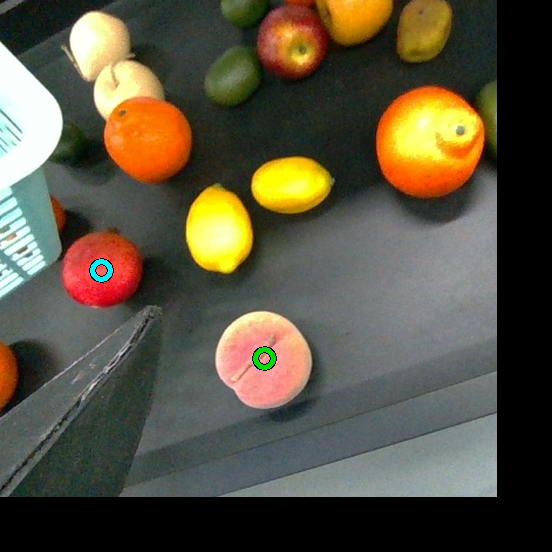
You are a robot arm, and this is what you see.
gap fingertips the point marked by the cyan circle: 41.4 centimeters.
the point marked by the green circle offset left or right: 4.6 centimeters to the left.
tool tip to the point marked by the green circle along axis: 19.1 centimeters.
